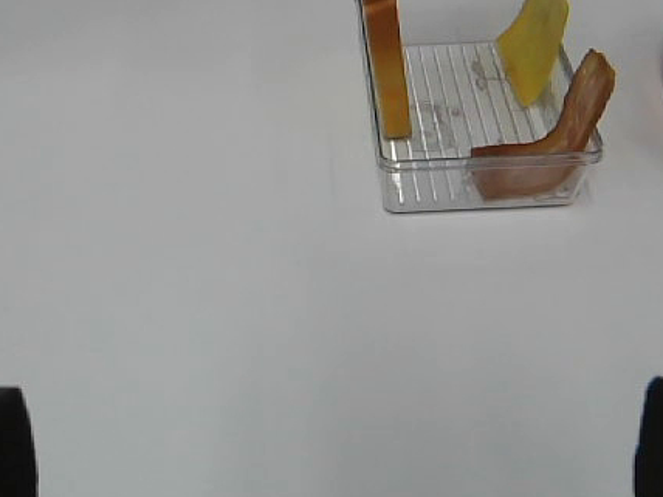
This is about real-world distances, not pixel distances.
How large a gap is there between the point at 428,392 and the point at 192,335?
5.22 inches

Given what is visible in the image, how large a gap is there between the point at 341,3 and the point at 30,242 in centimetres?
32.0

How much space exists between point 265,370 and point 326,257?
8.4 cm

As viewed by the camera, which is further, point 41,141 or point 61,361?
point 41,141

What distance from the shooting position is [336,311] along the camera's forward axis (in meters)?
0.43

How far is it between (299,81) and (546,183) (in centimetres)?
20.1

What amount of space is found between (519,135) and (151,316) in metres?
0.28

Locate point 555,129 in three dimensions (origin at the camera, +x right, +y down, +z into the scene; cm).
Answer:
(14.5, -7.8, 49.6)

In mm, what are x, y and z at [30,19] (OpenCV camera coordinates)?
(-242, -184, 617)

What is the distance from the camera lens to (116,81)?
0.57m

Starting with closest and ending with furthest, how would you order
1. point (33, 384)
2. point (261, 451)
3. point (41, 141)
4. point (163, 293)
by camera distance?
1. point (261, 451)
2. point (33, 384)
3. point (163, 293)
4. point (41, 141)

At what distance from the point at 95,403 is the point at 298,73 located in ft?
0.95

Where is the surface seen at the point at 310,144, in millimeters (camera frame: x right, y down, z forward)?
(-14, -71, 523)

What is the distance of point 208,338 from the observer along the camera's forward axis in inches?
16.66

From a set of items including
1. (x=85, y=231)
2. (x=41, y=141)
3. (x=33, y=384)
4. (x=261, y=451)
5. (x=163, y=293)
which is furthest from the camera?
(x=41, y=141)

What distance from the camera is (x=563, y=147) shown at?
0.48 m

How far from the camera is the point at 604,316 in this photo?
431 millimetres

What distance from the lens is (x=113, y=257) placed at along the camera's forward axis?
0.46 m

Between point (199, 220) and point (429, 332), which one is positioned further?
point (199, 220)

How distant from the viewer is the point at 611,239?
46.8 centimetres

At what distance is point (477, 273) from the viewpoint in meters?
0.45

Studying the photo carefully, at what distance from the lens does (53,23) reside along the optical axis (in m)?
0.61

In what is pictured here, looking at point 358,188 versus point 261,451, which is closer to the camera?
point 261,451
